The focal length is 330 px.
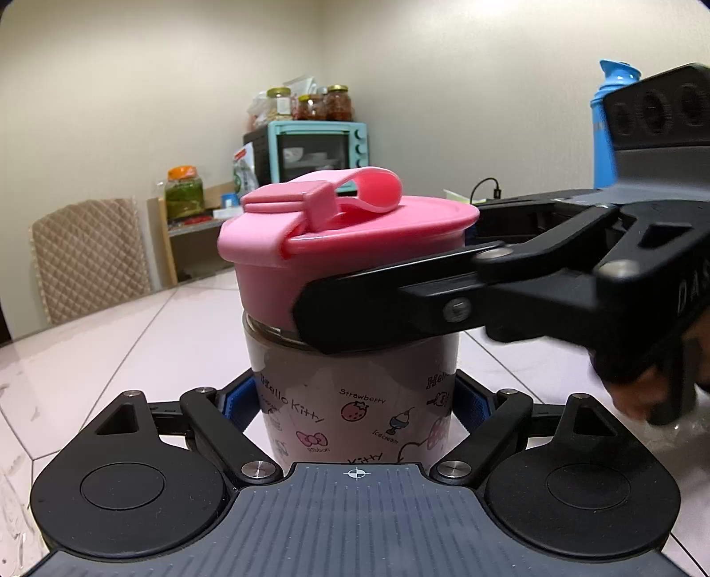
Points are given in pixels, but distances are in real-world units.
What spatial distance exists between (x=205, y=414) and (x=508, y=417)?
84 mm

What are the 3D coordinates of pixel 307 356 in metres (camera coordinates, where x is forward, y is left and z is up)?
(0.090, 0.013, -0.017)

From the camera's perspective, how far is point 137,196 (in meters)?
1.01

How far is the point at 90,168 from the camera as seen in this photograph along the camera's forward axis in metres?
0.86

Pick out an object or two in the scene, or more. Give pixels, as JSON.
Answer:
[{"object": "glass bottle", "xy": [355, 399]}]

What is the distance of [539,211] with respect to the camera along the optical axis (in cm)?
13.3

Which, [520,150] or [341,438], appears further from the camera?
[520,150]

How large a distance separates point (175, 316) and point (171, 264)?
21.11 inches

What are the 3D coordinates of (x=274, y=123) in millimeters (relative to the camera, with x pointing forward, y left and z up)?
(1027, 281, 592)

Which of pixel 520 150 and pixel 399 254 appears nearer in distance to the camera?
pixel 399 254

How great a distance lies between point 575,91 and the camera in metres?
0.68

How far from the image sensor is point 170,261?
2.740ft

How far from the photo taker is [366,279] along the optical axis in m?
0.08

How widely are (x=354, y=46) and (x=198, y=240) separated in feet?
3.56

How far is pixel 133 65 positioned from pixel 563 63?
1496 mm

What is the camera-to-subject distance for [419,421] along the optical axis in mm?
101

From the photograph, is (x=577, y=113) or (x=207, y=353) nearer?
(x=207, y=353)

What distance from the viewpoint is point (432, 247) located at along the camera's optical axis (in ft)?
0.31
